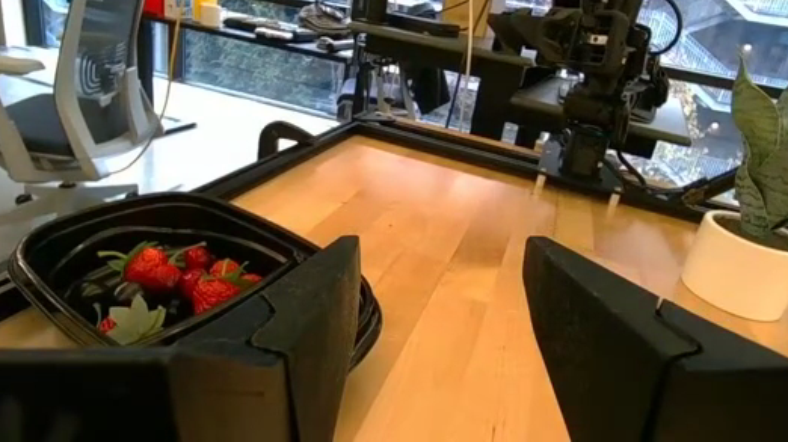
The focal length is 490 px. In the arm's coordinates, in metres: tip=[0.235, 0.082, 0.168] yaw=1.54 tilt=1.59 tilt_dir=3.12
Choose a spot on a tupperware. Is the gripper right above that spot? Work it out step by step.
Tupperware: at (58, 254)
Spot straight below the gripper: below the image
Gap right in the image ≈ -0.226 m
Gap up in the image ≈ 0.198 m
Image right, in the arm's axes = (cos(yaw), sin(yaw)) = (cos(1.54), sin(1.54)) = (0.031, 1.000)
Image up, in the arm's axes = (-sin(yaw), cos(yaw)) = (-1.000, 0.031)
Move = gap right * image right + gap up * image up = -0.226 * (0.031, 1.000) + 0.198 * (-1.000, 0.031) = (-0.205, -0.220) m
Target = tip + move = (0.235, 0.082) + (-0.205, -0.220) = (0.030, -0.138) m
Length of the move = sqrt((-0.205)^2 + (-0.220)^2) = 0.301 m
Lined up (within 0.02 m)? 0.301 >= 0.02, so no
